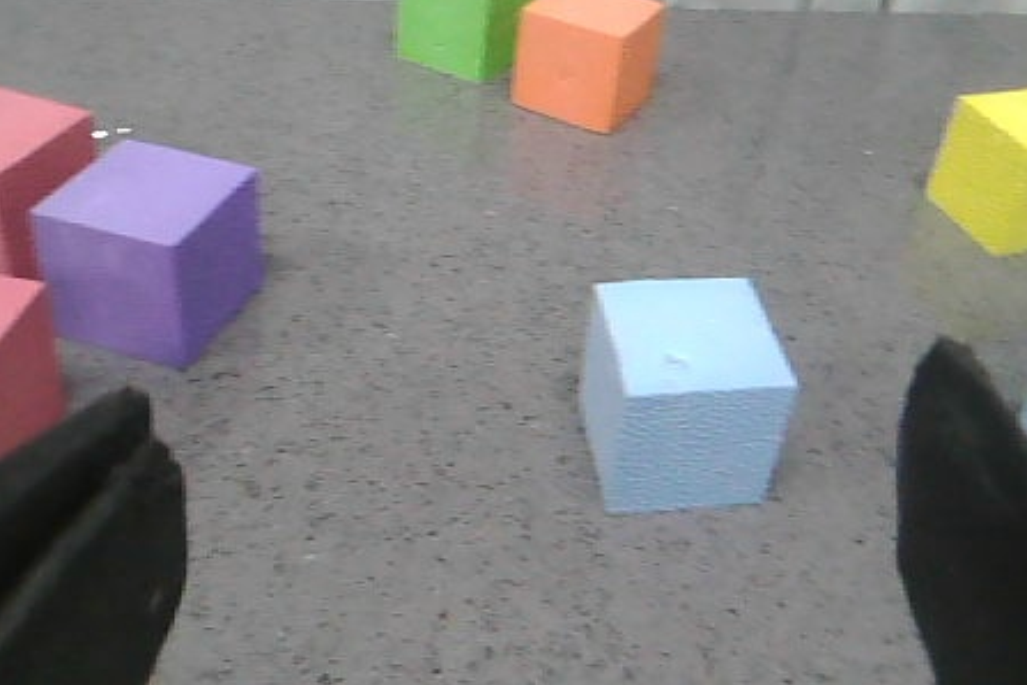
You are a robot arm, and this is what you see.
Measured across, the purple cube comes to 3.7 in.
